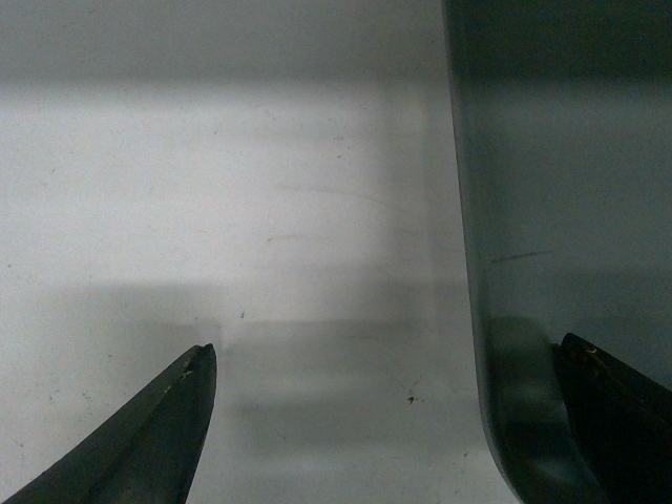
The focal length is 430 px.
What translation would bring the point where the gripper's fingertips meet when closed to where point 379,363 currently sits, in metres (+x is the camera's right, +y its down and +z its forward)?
(0.000, 0.003, 0.008)

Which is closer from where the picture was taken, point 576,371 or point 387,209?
point 576,371

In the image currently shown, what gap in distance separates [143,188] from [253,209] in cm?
3.2

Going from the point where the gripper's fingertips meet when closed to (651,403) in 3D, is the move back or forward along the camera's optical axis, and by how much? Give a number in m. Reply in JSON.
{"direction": "back", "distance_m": 0.027}

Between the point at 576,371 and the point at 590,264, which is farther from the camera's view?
the point at 590,264

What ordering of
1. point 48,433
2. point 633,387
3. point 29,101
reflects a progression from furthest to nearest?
point 29,101, point 48,433, point 633,387

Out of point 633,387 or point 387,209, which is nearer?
point 633,387

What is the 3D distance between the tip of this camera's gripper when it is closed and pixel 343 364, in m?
0.01

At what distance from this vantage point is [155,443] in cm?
7.5

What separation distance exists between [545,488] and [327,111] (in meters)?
0.11

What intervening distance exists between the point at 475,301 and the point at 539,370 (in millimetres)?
22

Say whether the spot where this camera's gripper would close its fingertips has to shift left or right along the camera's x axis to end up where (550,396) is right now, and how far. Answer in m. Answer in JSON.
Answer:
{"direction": "right", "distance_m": 0.040}

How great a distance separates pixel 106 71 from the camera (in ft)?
0.41

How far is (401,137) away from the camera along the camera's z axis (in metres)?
0.12

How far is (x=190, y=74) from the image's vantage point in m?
0.13

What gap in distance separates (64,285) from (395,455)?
3.80 inches

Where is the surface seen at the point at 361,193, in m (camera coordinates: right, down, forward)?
(0.004, -0.019, 0.117)

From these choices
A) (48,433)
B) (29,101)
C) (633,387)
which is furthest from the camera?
(29,101)

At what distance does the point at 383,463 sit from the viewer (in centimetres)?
10.5

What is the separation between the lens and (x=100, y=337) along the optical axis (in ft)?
0.36

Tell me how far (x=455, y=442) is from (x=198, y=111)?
4.49 inches

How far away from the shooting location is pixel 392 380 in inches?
4.22

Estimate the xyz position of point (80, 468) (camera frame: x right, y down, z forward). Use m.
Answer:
(-0.040, 0.031, 0.064)

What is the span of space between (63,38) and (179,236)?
74 mm

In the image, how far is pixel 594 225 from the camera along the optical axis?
0.374ft

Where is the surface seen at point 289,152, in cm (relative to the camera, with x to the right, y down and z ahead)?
(-1.6, -3.1, 12.0)

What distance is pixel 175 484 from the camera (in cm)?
8.2
